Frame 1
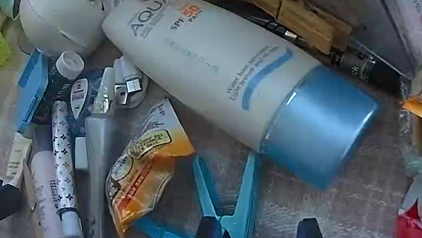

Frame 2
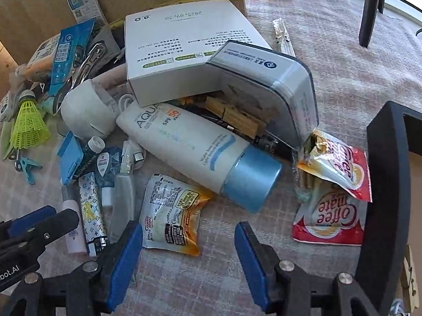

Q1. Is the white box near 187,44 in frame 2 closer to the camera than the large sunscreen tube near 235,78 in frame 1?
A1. no

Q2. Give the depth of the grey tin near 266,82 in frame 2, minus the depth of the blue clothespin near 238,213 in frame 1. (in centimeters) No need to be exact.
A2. -4 cm

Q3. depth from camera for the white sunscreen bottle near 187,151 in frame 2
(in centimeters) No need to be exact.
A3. 14 cm

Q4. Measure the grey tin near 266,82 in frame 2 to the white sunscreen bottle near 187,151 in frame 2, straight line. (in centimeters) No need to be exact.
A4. 7 cm

